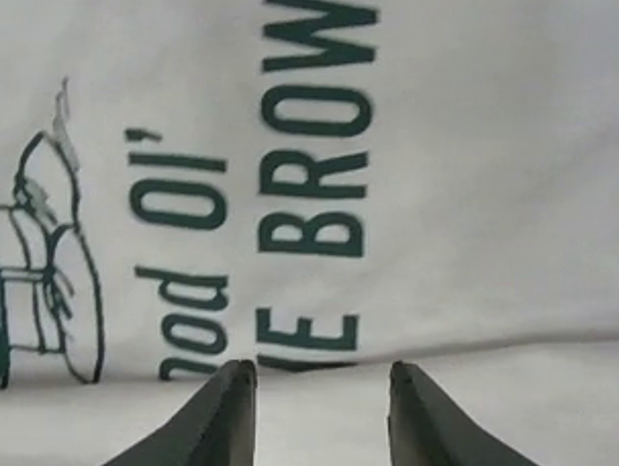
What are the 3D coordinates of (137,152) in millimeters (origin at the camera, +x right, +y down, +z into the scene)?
(-49, -23, 232)

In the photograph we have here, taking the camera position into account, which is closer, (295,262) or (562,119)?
(562,119)

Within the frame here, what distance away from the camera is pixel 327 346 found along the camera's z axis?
23.5 cm

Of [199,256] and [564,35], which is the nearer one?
[564,35]

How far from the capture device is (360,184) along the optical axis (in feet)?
0.74

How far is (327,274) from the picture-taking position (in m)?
0.23

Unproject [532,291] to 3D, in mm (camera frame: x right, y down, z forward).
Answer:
(62, 16, 222)

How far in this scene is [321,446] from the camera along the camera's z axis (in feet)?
0.79

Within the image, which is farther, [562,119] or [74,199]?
[74,199]

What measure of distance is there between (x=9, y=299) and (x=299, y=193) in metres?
0.10

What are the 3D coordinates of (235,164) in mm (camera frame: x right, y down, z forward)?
(-21, -19, 229)

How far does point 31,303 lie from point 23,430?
0.04 meters

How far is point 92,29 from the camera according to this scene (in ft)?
0.74

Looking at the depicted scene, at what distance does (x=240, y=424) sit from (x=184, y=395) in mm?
125

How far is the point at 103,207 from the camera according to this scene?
23.7cm

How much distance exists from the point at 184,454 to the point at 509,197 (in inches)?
5.65

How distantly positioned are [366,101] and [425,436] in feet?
0.43

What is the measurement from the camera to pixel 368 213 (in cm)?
22.6

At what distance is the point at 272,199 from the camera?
0.23 metres

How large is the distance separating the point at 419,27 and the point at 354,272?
0.228ft

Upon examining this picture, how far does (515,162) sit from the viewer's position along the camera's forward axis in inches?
8.50
